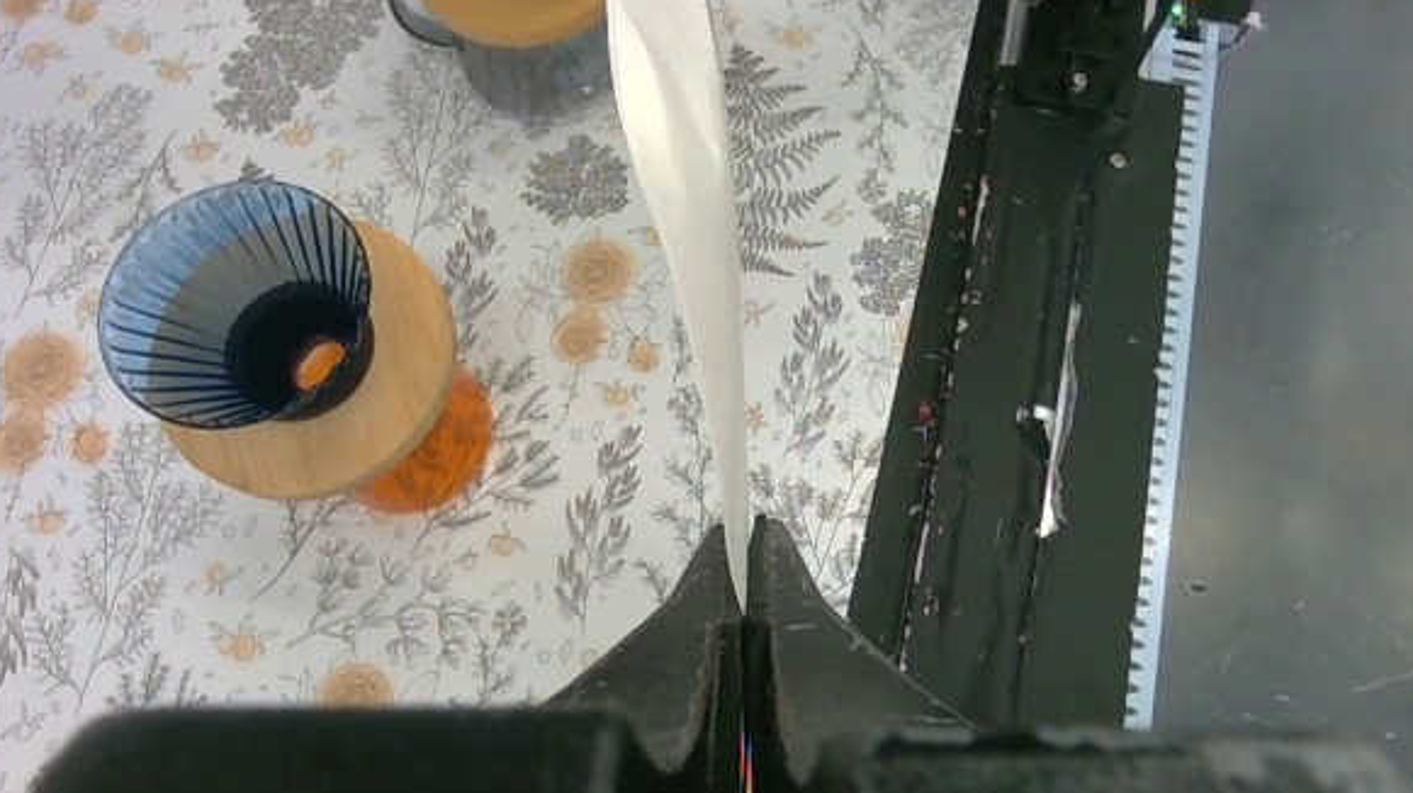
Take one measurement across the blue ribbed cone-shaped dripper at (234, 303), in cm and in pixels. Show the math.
True size ≈ 8.9 cm
Opposite edges: (234, 183), (234, 426)
Size in the image = 426 - 183 = 243 px
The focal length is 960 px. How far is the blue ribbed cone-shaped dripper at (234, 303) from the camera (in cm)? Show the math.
Depth = focal length · true size / size in the image = 960 · 8.9 / 243 = 35.2 cm
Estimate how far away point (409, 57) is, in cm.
58.1
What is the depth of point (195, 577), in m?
0.496
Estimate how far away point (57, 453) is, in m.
0.514
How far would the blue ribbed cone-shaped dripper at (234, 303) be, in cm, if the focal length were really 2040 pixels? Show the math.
Depth = focal length · true size / size in the image = 2040 · 8.9 / 243 = 74.7 cm
